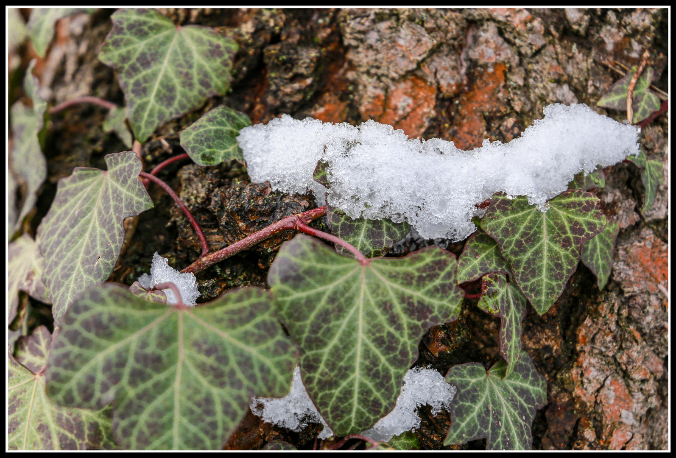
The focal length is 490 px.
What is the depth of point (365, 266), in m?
0.103
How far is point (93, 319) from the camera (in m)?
0.091
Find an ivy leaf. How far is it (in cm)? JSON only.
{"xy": [170, 364], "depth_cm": 9.2}
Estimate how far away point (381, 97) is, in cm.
14.5
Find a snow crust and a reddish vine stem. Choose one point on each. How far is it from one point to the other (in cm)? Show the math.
Snow crust: at (432, 166), depth ~ 12.1 cm
Reddish vine stem: at (255, 239), depth ~ 12.2 cm
Difference across the image ~ 4.8 cm
Depth difference = 12.2 - 12.1 = 0.1 cm
Distance = sqrt(difference across the image**2 + depth difference**2) = sqrt(4.8**2 + 0.1**2) = 4.8 cm
